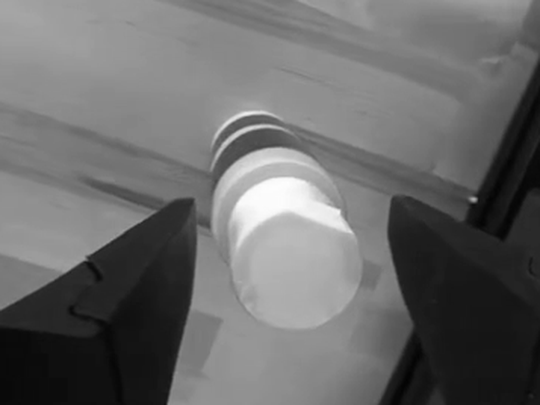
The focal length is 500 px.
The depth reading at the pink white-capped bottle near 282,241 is 9.4 cm.
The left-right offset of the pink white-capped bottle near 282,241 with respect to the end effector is 0.6 cm to the left.
